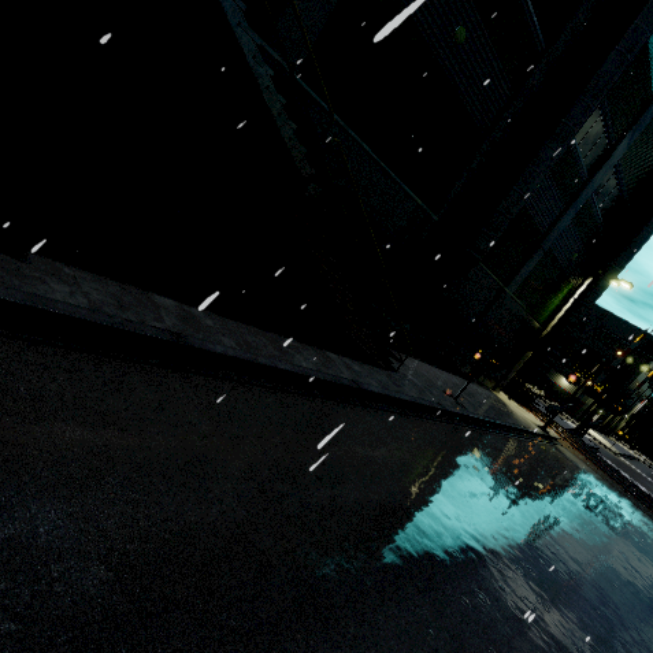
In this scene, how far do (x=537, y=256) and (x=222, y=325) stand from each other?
17756 mm

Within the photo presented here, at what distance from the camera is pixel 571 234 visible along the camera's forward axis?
22.5 meters

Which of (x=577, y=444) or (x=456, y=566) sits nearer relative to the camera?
(x=456, y=566)

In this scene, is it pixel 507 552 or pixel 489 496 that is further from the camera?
pixel 489 496

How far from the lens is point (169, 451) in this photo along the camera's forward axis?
4916 mm

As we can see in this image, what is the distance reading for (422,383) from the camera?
15813mm

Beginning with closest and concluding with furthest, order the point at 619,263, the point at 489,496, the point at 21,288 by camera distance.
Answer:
the point at 21,288, the point at 489,496, the point at 619,263

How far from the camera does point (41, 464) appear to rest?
3779 millimetres

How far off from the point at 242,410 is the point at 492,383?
957 inches

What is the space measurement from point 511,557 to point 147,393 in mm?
7078

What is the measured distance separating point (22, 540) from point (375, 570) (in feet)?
12.5

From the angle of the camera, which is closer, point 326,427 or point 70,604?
point 70,604

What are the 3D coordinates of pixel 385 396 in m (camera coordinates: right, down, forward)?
(1.57, 1.91, 11.52)

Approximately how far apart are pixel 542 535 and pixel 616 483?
20470mm

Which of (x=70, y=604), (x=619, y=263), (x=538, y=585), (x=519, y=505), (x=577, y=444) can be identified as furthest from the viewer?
(x=577, y=444)

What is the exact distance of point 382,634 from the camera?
14.2ft

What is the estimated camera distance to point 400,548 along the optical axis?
19.6 ft

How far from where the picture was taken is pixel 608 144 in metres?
19.8

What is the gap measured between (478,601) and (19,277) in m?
7.63

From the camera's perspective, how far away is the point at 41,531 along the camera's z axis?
10.7 feet

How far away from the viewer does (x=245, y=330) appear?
30.5 feet

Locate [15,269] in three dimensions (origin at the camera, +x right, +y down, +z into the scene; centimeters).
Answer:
(-413, -73, 591)

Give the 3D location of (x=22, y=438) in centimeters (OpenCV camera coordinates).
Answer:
(-274, 103, 390)
